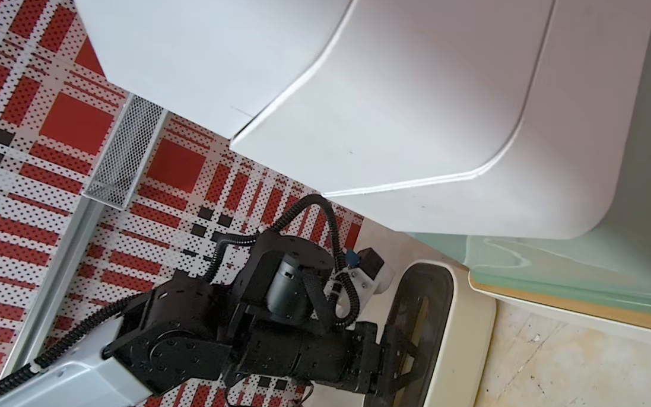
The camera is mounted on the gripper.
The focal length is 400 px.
[request] Say how far point <272, 118> is from point <453, 64>. Measure in millimeters.
[reply] 76mm
[request] What is the depth value of point <272, 118>? Measure in millimeters.
[reply] 162mm
[request] How far off is point <297, 257> from whoever took this picture? Measure in millimeters.
[reply] 367mm
[request] What is the depth value of point <601, 27>? Measure in millimeters.
[reply] 134mm
